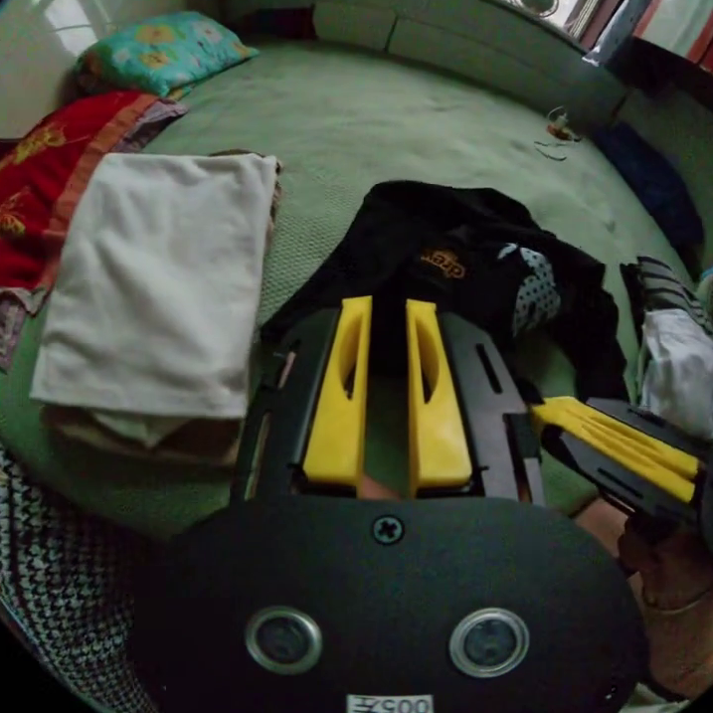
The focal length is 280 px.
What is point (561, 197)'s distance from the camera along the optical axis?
542mm

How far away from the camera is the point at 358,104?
1.821 feet

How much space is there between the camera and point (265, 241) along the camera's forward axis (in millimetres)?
306

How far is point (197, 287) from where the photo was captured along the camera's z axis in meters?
0.26

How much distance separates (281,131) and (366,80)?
0.53 m

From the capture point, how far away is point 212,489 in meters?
0.28

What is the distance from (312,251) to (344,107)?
0.52m

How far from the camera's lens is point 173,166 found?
10.86 inches

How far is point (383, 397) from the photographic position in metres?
0.33

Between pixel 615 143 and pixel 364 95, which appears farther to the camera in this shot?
pixel 615 143

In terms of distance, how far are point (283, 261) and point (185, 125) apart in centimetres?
53.4

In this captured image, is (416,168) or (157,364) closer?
(157,364)

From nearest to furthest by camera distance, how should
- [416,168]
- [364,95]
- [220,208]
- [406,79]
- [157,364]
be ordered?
[157,364] < [220,208] < [416,168] < [364,95] < [406,79]

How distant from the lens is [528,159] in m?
0.61

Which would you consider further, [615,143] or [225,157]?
[615,143]

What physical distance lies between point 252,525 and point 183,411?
22.3 centimetres

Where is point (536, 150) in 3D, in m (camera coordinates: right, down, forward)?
(0.614, -0.702, 0.656)

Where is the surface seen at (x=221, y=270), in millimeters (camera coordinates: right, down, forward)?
(-149, -88, 275)

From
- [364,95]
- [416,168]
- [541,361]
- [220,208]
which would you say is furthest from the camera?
[364,95]

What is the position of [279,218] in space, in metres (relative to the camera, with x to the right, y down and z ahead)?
(-0.119, -0.201, 0.375)

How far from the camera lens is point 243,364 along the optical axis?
0.873 feet

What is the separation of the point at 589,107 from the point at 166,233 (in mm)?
2143

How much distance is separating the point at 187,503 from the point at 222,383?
16.1 cm
